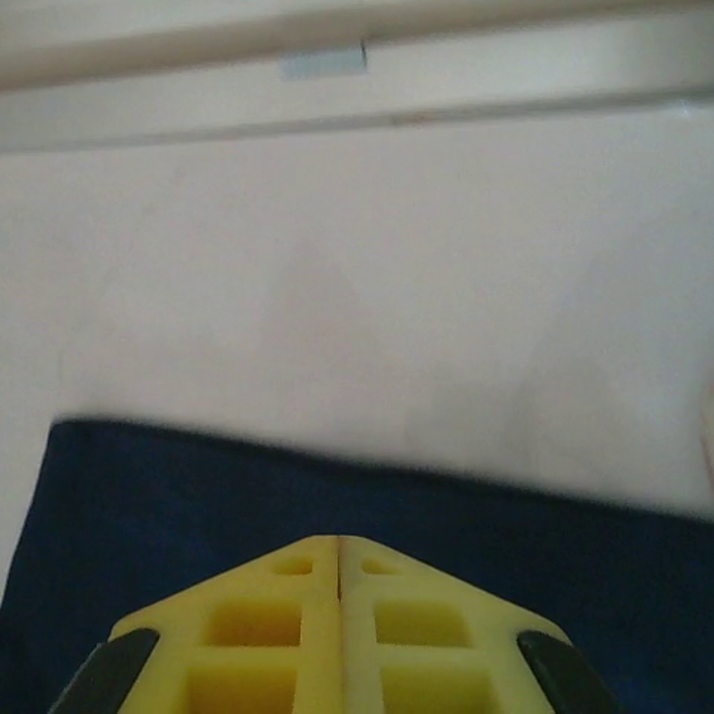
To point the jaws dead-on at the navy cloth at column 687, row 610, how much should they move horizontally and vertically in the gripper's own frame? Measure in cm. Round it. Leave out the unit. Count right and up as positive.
[+7, -2]

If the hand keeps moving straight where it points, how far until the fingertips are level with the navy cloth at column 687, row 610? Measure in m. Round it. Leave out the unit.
0.01

